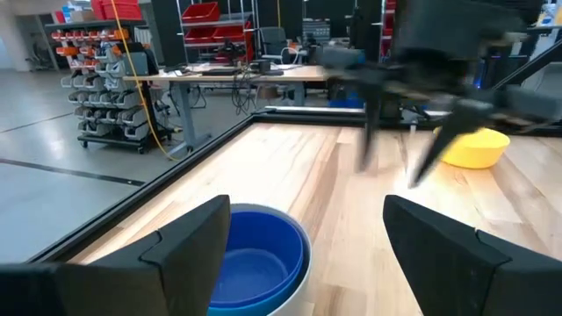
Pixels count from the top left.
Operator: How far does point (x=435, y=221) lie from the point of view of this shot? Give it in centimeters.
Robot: Around 8.0cm.
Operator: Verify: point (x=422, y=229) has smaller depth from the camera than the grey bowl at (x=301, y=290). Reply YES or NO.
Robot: YES.
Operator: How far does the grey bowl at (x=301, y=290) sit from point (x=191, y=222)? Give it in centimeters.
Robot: I get 17.8cm.
